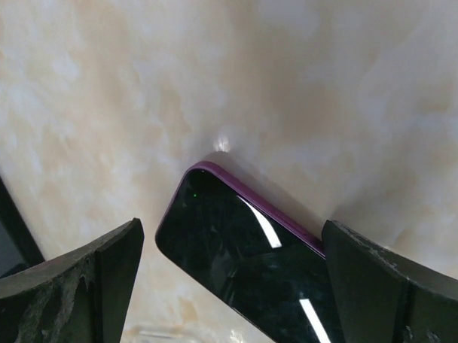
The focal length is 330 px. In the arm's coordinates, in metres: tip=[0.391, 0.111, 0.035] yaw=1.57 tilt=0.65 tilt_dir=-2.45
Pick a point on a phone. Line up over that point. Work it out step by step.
Phone: at (233, 242)
Spot straight below the gripper: (243, 217)
Error right in the picture ≈ -0.004 m
Error up in the picture ≈ -0.015 m
Picture right, in the arm's axes = (cos(yaw), sin(yaw)) = (cos(1.57), sin(1.57)) = (0.001, 1.000)
Picture up, in the arm's axes = (-sin(yaw), cos(yaw)) = (-1.000, 0.001)
Move = error right · picture right + error up · picture up = -0.004 · (0.001, 1.000) + (-0.015) · (-1.000, 0.001) = (0.015, -0.004) m
New position = tip + move = (0.391, 0.111) + (0.015, -0.004) = (0.406, 0.107) m
Distance to move = √(0.015² + (-0.004)²) = 0.016 m
Lined up to begin with (within 0.02 m)? 0.016 < 0.02, so yes
